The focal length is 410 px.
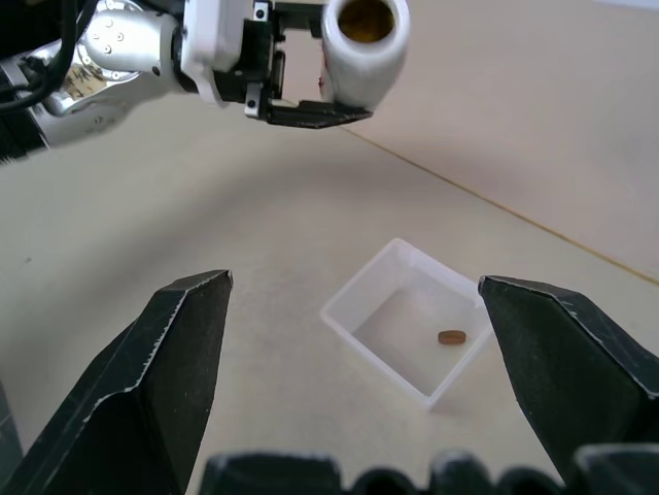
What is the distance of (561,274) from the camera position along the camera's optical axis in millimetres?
289

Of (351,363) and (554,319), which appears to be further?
(351,363)

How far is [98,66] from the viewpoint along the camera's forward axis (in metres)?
0.259

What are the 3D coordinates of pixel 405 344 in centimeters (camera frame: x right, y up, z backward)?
(5.3, -6.5, -27.4)

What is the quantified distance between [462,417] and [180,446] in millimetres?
209

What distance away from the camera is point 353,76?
0.230 meters

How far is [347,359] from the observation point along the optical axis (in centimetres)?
27.6

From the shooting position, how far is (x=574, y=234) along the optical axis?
31.0 cm

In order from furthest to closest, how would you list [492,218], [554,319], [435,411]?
[492,218] → [435,411] → [554,319]

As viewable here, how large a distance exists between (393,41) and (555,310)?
0.184m

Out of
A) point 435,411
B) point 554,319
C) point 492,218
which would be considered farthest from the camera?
point 492,218

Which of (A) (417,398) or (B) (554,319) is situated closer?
(B) (554,319)

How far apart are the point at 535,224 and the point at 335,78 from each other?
19.9cm

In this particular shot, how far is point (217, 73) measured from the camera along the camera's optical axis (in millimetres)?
257

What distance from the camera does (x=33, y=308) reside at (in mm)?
353

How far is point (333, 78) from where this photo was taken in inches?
9.77

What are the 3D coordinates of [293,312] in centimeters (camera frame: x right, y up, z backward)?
(-2.4, -4.9, -30.7)

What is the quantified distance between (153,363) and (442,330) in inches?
9.49

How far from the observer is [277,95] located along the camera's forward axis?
27.8 centimetres

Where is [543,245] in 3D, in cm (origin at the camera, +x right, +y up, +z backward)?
(16.5, 0.1, -30.8)

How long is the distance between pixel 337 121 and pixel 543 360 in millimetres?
236

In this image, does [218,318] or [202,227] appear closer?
[218,318]

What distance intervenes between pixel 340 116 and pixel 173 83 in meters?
0.116
